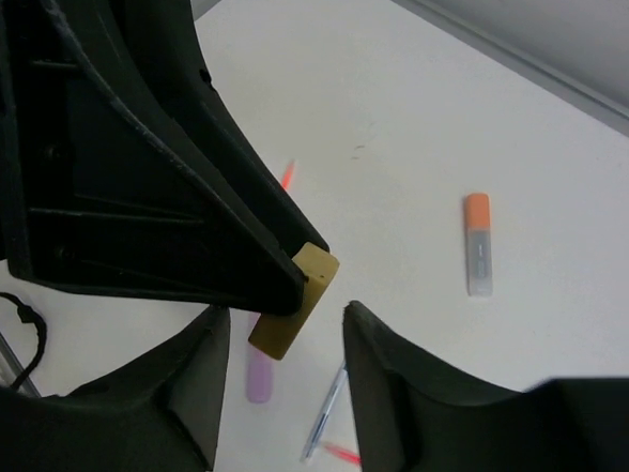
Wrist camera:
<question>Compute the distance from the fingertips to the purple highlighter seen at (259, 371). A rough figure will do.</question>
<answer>Distance from the claw tips to the purple highlighter seen at (259, 371) is estimated at 0.32m.</answer>
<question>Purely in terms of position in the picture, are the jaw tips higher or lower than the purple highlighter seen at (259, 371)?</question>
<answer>The jaw tips are higher in the picture.</answer>
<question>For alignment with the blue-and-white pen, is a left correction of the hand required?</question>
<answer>no</answer>
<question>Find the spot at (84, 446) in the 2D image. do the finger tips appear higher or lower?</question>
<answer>The finger tips are higher in the 2D image.</answer>
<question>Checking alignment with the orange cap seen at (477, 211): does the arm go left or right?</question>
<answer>To grasp the orange cap seen at (477, 211), the jaws have to slide right.</answer>
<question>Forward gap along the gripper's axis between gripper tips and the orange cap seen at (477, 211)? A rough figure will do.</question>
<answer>Ignoring sideways offset, the orange cap seen at (477, 211) is ahead of the fingertips along the approach axis by 0.26m.</answer>
